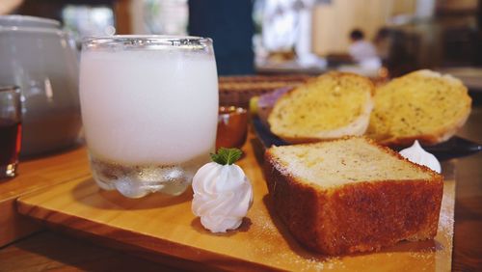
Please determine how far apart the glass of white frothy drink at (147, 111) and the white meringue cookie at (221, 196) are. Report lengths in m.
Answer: Roughly 0.065 m
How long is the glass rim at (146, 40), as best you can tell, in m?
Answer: Roughly 0.070 m
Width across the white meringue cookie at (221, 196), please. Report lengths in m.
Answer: Roughly 0.029 m
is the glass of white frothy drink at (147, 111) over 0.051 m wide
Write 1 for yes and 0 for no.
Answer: 1
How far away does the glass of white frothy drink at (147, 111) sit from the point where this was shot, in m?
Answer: Roughly 0.316 m
